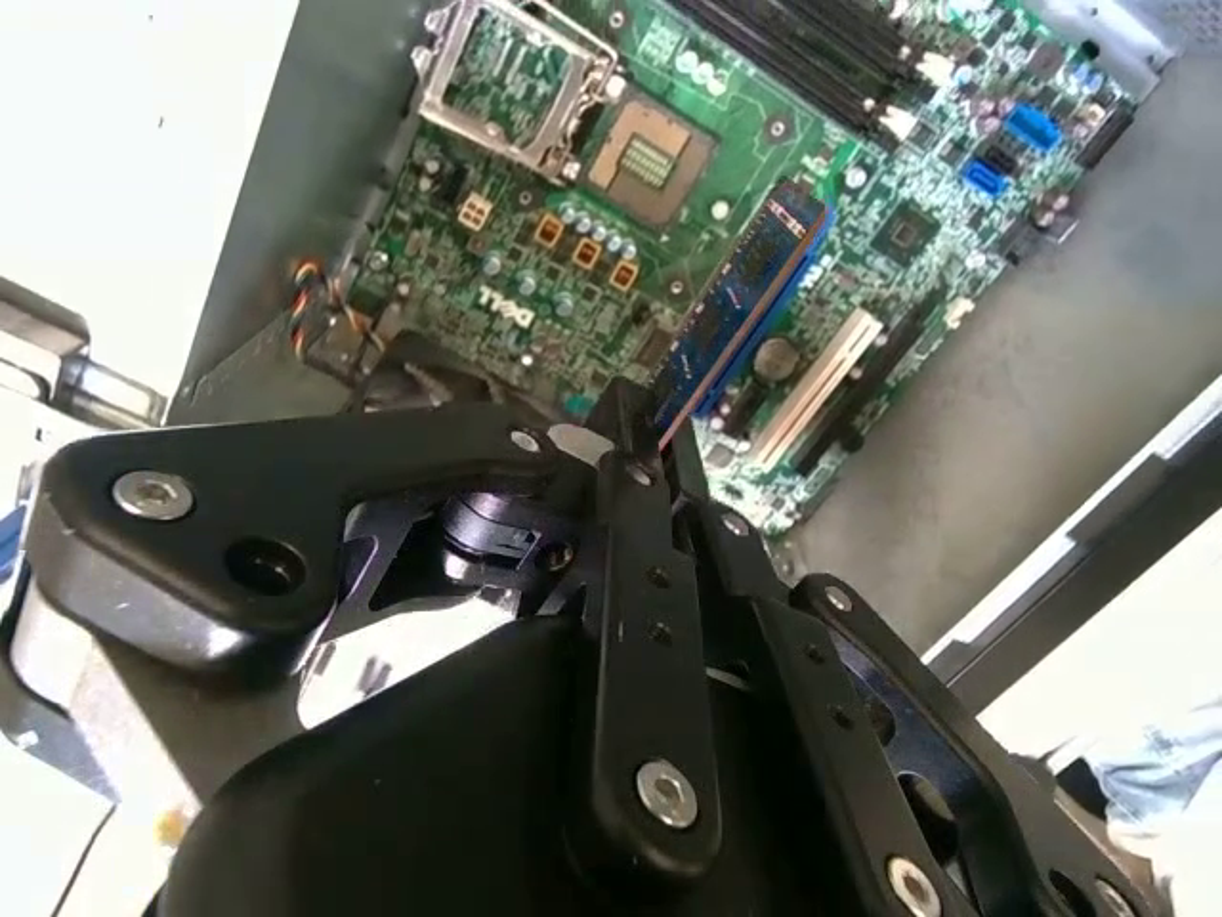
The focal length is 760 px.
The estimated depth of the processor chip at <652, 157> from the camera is 0.307 m.
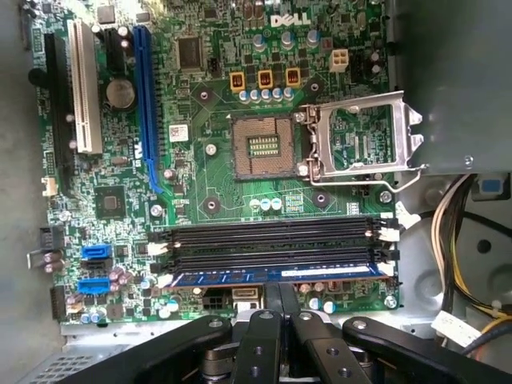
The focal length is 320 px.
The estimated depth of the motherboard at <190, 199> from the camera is 0.220 m.
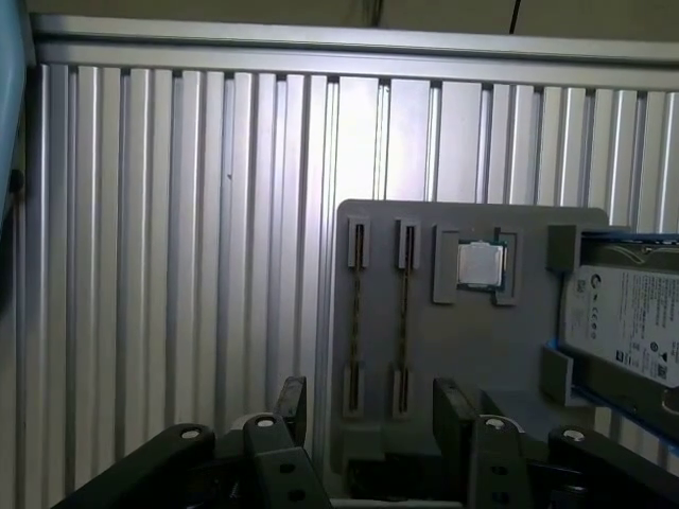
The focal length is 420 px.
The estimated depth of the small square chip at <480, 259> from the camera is 0.309 m.
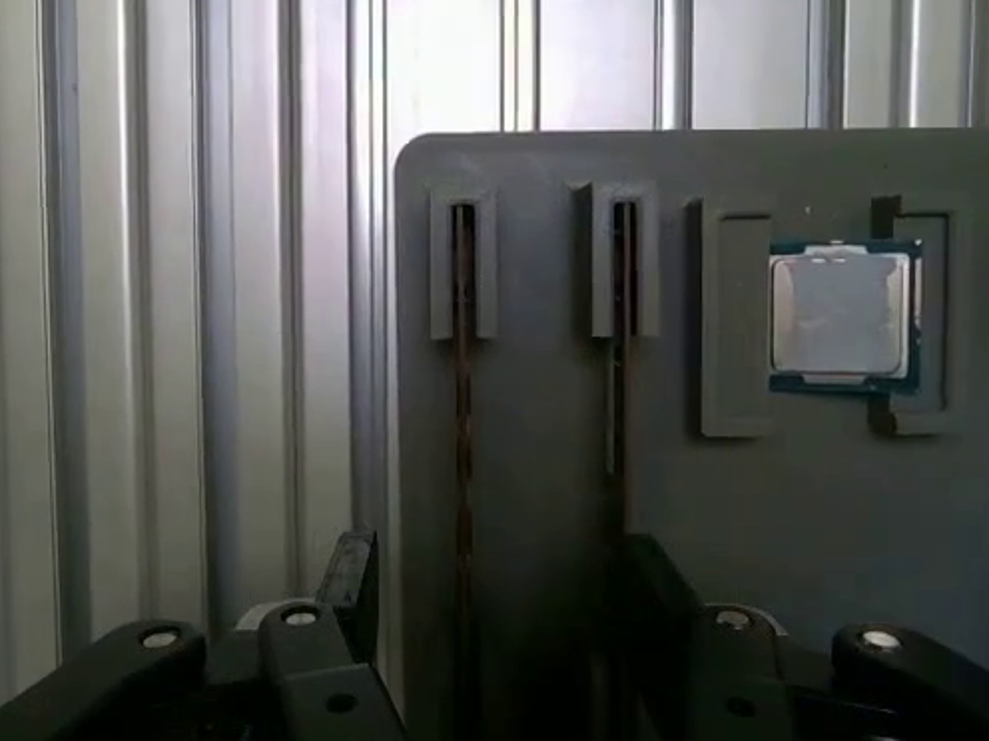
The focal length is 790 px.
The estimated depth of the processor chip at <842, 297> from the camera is 0.187 m.
